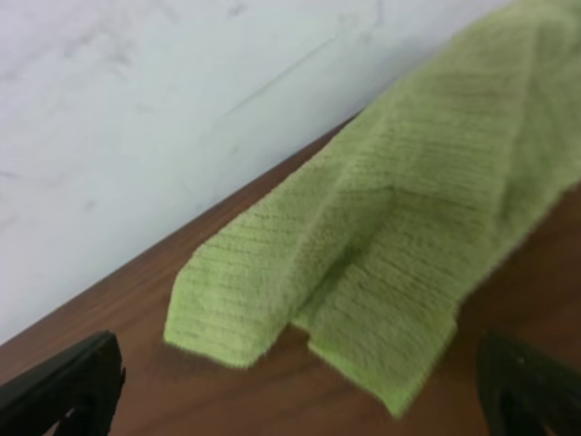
### Compared with the jaws, is the cloth at (354,258) on the left or the right?
right

### How far must you still advance to be level with the cloth at (354,258) (mm)? Digits only.
82

